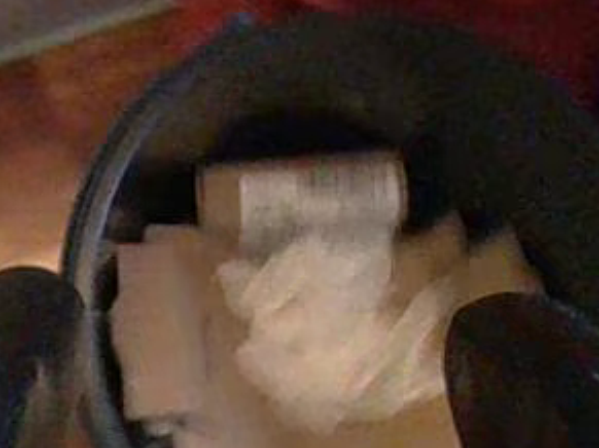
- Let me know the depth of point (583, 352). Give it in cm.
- About 8.3 centimeters.
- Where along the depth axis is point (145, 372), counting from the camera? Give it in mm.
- About 445 millimeters.
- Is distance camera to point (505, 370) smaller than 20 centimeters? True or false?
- True.
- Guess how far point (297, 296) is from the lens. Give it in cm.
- About 50.0 centimeters.
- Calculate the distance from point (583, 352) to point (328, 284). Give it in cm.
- About 42.5 centimeters.
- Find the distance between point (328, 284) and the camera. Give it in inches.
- About 20.0 inches.
